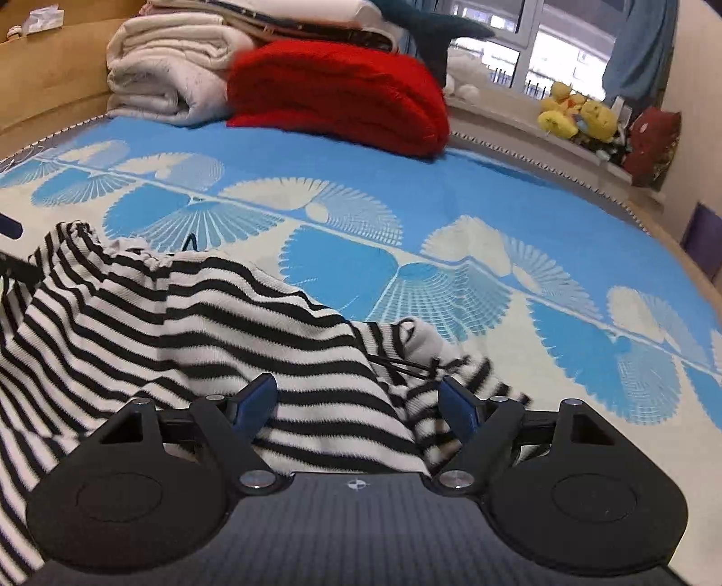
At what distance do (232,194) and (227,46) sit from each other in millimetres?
613

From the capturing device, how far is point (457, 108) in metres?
1.037

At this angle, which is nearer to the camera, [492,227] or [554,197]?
[492,227]

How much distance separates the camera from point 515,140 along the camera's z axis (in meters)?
1.033

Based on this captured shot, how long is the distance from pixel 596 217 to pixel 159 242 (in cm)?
98.9

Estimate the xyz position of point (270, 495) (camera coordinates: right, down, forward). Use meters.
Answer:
(-0.016, 0.035, 0.052)

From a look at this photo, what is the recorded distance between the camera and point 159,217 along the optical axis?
0.378 m

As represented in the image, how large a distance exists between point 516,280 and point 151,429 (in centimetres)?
41.7

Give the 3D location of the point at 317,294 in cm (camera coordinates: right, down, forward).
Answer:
(-3.9, -0.9, 31.3)

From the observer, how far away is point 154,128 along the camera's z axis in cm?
70.9

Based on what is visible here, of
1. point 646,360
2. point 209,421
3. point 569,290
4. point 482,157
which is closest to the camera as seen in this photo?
point 209,421

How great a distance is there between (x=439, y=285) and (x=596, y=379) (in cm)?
20.2

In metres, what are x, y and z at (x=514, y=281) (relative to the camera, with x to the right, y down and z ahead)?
(0.194, -0.027, 0.393)

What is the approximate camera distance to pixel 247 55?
0.654 m

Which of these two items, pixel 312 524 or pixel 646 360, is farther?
pixel 646 360

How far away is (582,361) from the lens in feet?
0.976

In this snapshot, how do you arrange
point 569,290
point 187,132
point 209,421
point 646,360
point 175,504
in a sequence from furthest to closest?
point 187,132
point 569,290
point 646,360
point 209,421
point 175,504

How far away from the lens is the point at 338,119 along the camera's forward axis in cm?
71.5

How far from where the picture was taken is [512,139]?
103.3cm

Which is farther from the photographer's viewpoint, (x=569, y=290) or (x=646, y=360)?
(x=569, y=290)

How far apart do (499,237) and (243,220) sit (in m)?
0.371

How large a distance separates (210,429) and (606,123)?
1503mm

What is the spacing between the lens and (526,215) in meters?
0.591
